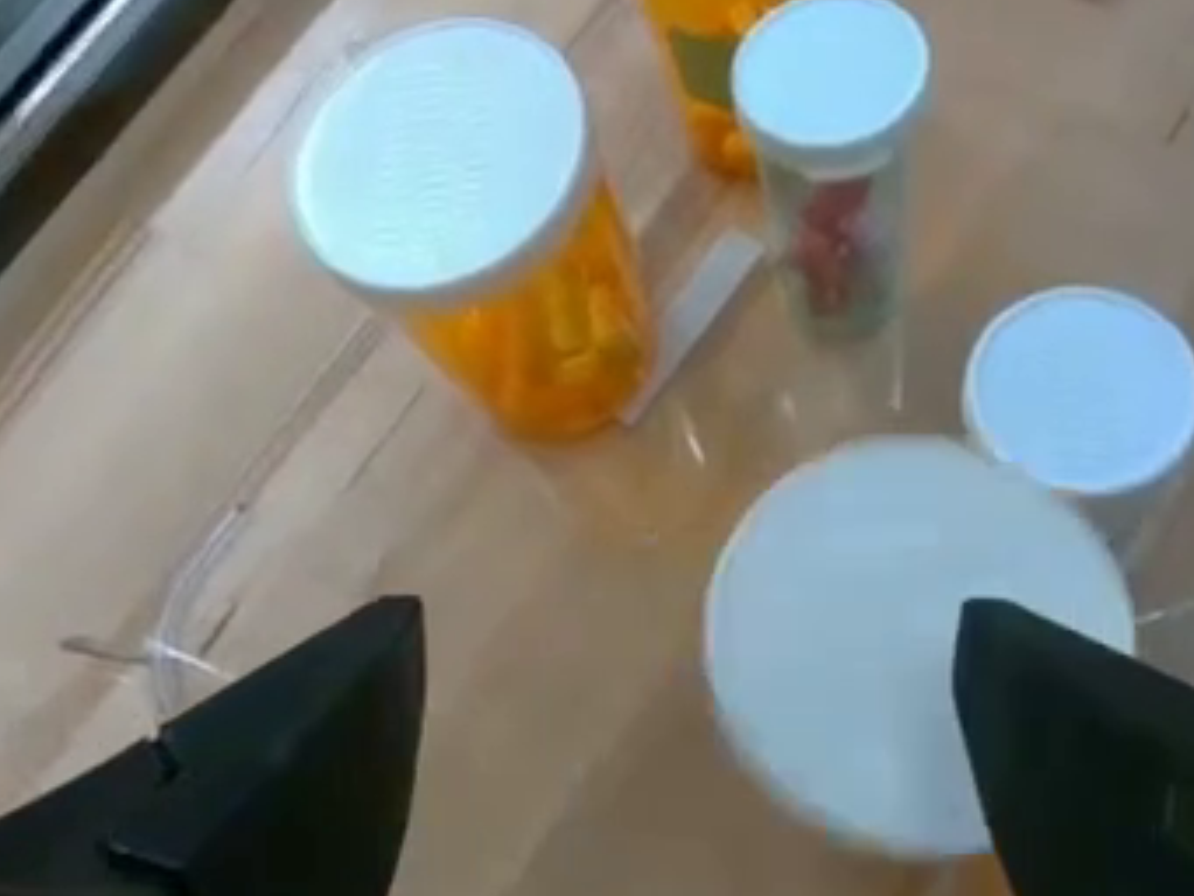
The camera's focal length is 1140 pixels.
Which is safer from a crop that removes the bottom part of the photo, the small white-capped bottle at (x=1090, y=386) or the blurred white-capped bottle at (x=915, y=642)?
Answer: the small white-capped bottle
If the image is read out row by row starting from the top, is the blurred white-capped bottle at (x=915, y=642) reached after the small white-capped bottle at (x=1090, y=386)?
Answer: yes
